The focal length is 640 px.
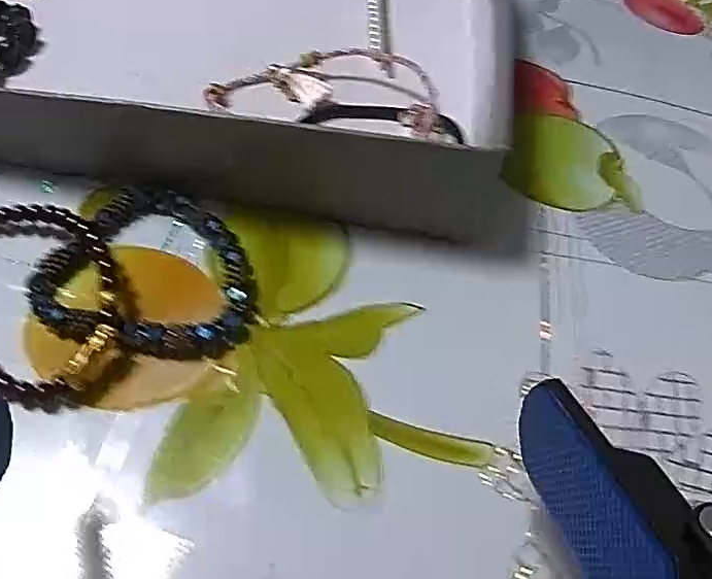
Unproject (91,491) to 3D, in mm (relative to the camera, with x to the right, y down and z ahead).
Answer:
(-59, 48, 132)

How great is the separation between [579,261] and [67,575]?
16.2 centimetres

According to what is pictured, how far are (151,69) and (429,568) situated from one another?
201mm

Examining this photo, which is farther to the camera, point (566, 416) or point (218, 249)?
point (218, 249)

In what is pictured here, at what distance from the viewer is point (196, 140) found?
166mm

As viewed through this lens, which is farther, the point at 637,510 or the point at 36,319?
the point at 36,319

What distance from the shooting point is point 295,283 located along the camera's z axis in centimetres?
17.3

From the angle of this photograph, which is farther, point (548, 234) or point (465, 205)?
point (548, 234)

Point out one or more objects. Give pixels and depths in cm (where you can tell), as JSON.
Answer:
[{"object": "dark bead bracelets", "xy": [163, 335]}, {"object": "tray", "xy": [143, 150], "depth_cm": 17.3}]

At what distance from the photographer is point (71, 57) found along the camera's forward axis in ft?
0.756

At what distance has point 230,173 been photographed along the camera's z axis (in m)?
0.175

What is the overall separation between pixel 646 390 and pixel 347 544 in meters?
0.089

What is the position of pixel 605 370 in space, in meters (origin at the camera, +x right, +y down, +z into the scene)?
(0.068, 0.023, 0.163)

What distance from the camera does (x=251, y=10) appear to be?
257 millimetres

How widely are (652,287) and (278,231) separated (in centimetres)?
11.6

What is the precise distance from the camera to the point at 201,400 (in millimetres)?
150

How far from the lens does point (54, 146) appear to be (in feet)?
0.588

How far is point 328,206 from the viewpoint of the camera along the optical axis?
7.03 inches
